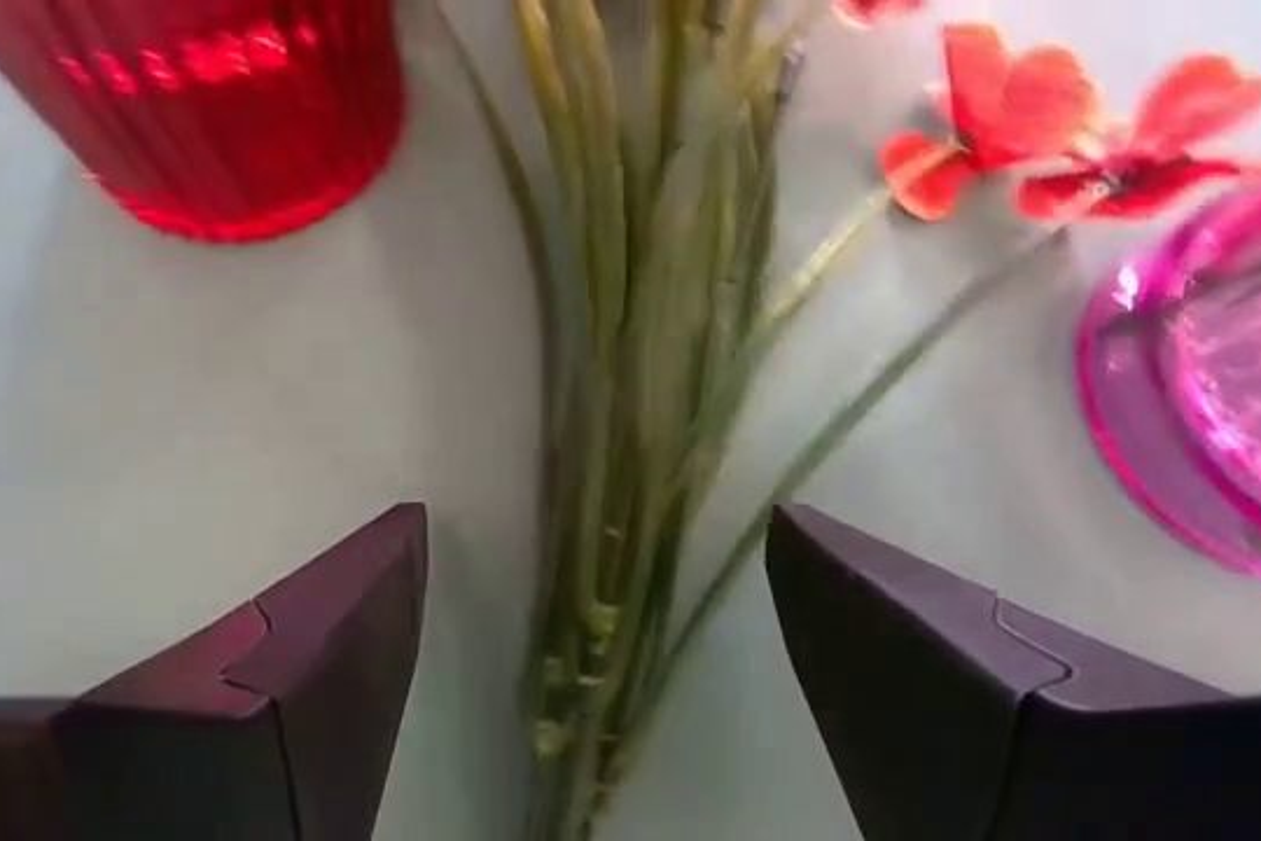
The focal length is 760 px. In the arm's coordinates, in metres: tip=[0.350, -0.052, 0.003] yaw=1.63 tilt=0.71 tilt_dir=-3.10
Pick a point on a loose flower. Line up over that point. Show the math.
Loose flower: at (617, 445)
Going straight down, the gripper lands at: (616, 547)
Error right in the picture ≈ 0.001 m
Error up in the picture ≈ 0.015 m
Picture right, in the arm's axes = (cos(yaw), sin(yaw)) = (cos(1.63), sin(1.63)) = (-0.059, 0.998)
Picture up, in the arm's axes = (-sin(yaw), cos(yaw)) = (-0.998, -0.059)
Move = error right × picture right + error up × picture up = 0.001 × (-0.059, 0.998) + 0.015 × (-0.998, -0.059) = (-0.015, 0.000) m
Target = tip + move = (0.350, -0.052) + (-0.015, 0.000) = (0.335, -0.052) m
Length of the move = √((-0.015)² + 0.000²) = 0.015 m
Lined up already (within 0.02 m)? 0.015 < 0.02, so yes
